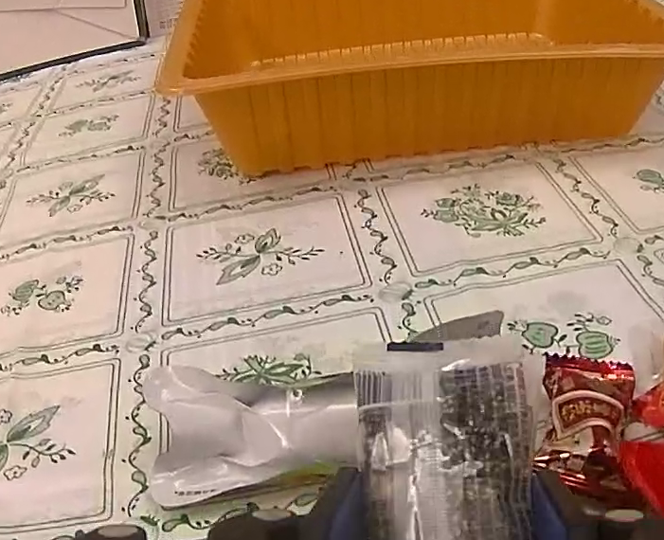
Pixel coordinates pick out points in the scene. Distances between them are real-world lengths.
Question: How far is the spot at pixel (239, 391) from the spot at pixel (11, 523)? Tell me briefly.
Answer: 8.9 cm or so.

Question: how far away is the spot at pixel (300, 108) from the camera in this shot
Tell me briefly.
Answer: 32.3 cm or so.

Question: What is the depth value of the spot at pixel (586, 245)? Tell me briefly.
Answer: 28.2 cm from the camera.

